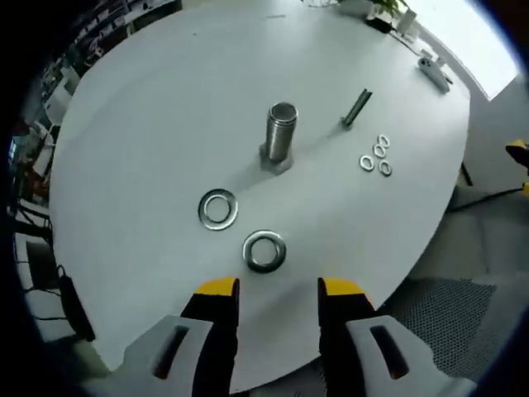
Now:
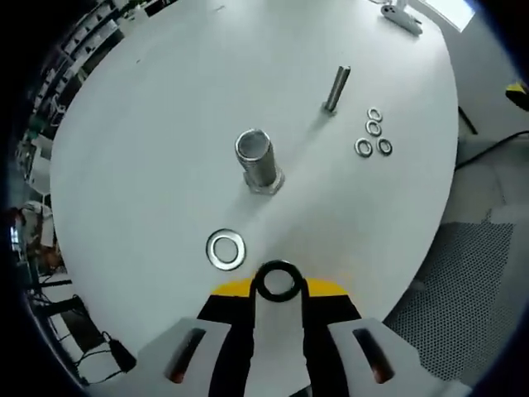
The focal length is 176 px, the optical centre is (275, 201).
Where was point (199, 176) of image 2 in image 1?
[218, 140]
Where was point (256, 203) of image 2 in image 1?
[261, 176]
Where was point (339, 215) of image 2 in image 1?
[331, 211]
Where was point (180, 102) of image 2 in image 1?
[222, 78]
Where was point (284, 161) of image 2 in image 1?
[296, 151]
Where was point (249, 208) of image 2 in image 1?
[253, 178]
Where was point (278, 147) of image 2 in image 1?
[294, 139]
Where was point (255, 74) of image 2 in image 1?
[293, 78]
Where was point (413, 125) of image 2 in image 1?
[416, 161]
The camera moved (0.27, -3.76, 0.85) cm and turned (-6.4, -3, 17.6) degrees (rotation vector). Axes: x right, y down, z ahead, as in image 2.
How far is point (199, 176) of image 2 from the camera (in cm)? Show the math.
Same point in image 1: (218, 140)
Lens distortion: too large to triangulate
Estimated depth ≈ 15.3 cm
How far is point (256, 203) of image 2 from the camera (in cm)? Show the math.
Same point in image 1: (261, 176)
Lens distortion: small
With the camera's turn undone = (261, 176) rotated by (6.4, 3, -17.6) degrees = (260, 160)
Disparity in y = 160 - 203 = -43 px
Pixels from centre = 160 - 201 = -41 px
Depth = (focal length * move down - pixels from centre * move ahead) / disparity = (176 * (-3.76) - (-41) * 0.85) / (-43) = (-661.76 - (-34.85)) / (-43) = -626.91 / (-43) = 14.6 cm
